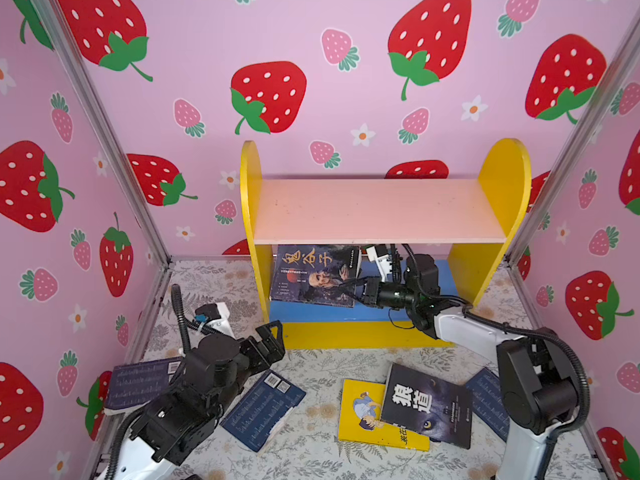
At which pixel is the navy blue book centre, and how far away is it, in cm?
(272, 398), 91.9 cm
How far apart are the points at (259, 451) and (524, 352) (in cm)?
59.3
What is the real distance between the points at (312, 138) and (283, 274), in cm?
37.8
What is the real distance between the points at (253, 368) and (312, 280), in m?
0.33
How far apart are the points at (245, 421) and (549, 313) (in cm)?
93.4
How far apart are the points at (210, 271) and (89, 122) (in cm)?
50.9
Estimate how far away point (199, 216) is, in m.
1.15
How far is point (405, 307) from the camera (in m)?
0.81
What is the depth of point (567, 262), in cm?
102.9
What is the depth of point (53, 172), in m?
0.77
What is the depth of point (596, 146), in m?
0.92
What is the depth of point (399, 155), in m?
1.00
